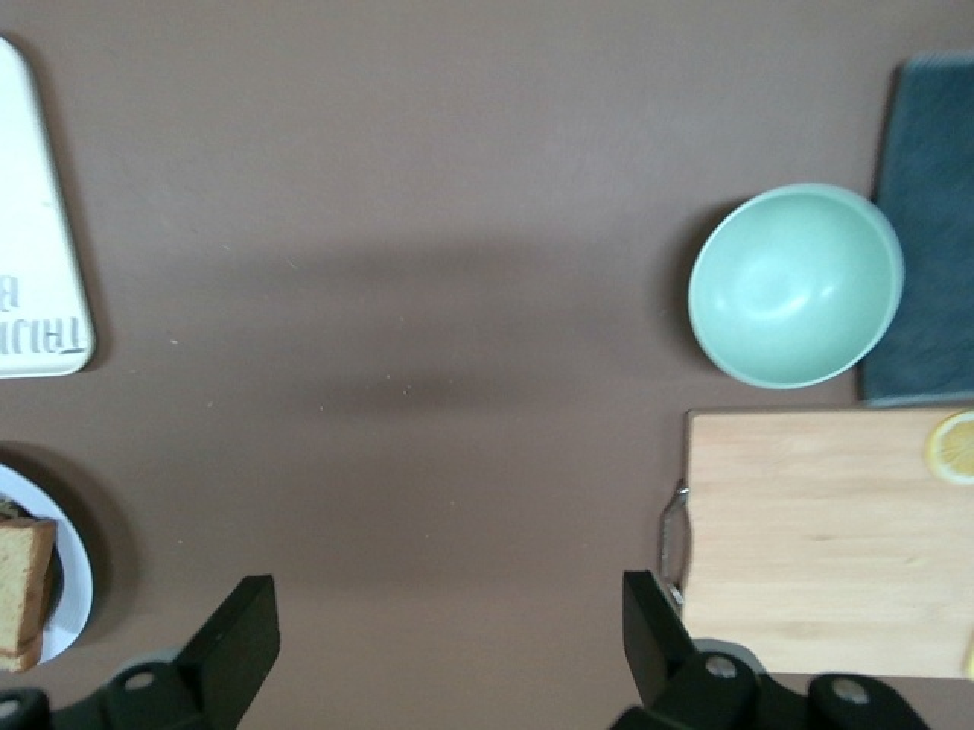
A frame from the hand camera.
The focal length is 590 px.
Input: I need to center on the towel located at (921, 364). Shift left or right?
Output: right
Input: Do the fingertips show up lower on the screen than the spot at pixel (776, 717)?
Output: no
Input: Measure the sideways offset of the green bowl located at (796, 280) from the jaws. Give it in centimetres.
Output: 23.3 centimetres right
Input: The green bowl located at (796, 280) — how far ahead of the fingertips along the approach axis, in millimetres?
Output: 267 millimetres
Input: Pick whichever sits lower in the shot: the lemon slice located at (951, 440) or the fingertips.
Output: the fingertips
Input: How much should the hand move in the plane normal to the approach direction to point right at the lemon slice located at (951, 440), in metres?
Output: 0.359 metres right; 0.027 metres down
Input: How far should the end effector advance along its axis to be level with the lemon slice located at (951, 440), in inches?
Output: 10.6 inches
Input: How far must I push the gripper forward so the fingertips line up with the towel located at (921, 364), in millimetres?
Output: 274 millimetres
